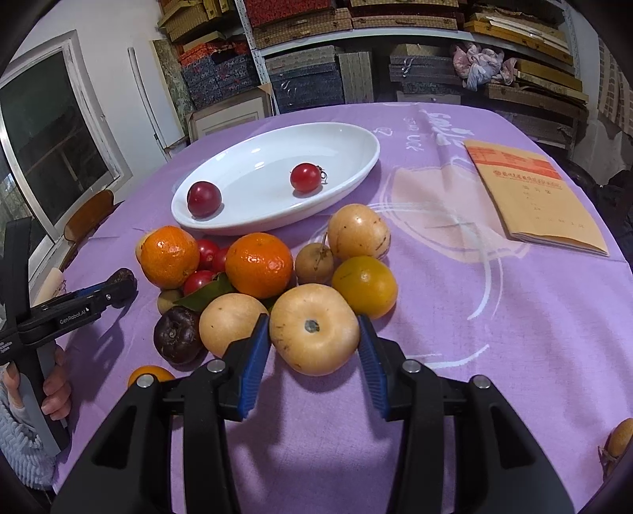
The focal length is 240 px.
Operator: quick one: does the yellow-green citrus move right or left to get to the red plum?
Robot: left
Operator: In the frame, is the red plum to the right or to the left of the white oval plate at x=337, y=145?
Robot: left
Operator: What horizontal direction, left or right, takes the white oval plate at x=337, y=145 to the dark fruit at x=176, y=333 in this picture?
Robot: left
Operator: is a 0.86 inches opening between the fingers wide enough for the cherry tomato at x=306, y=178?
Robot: no
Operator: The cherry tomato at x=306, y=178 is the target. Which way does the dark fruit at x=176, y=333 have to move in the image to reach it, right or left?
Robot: right
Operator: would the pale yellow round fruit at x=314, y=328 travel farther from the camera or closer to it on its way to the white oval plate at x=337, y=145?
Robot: farther
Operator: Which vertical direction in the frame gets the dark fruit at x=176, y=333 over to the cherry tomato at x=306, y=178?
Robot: up
